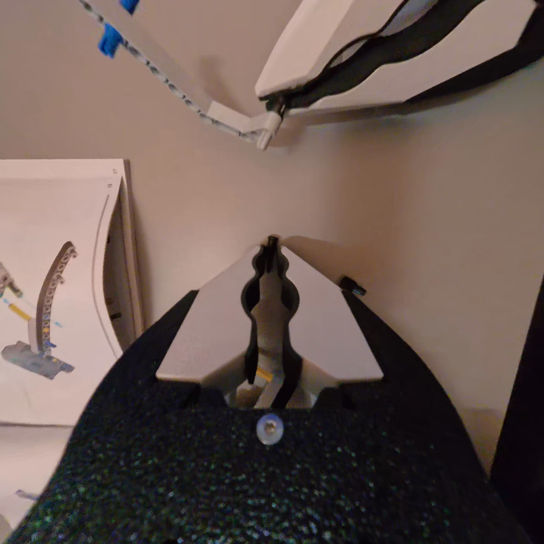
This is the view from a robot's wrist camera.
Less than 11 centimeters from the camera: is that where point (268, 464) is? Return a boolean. true
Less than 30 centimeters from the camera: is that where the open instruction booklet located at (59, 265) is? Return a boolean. true
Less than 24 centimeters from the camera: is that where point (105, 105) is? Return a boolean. true
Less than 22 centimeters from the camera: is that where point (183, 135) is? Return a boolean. true
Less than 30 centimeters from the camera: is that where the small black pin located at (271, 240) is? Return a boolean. true
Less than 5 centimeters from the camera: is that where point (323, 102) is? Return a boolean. false
